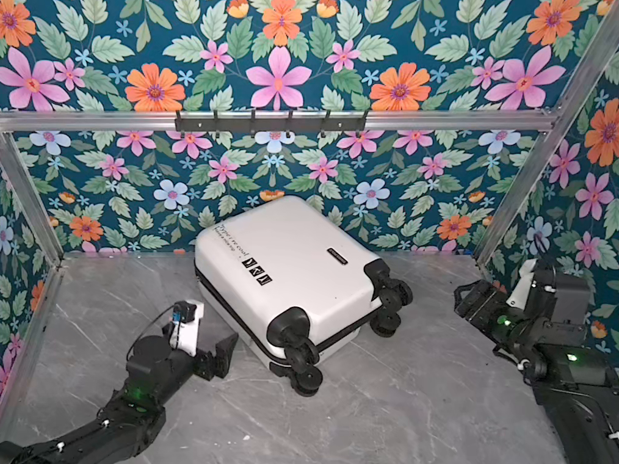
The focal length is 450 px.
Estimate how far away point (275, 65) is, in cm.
87.1
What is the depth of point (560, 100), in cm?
91.7
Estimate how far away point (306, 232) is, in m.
0.994
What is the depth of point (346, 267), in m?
0.923
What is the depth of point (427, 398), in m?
0.960
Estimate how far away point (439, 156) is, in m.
1.033
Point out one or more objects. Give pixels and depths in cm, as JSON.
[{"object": "white hard-shell suitcase", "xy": [289, 275], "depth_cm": 90.1}]
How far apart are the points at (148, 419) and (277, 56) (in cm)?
70.1
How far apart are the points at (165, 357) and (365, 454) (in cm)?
47.4
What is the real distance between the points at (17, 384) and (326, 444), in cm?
70.2
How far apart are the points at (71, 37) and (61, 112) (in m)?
0.160
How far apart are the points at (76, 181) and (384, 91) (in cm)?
72.3
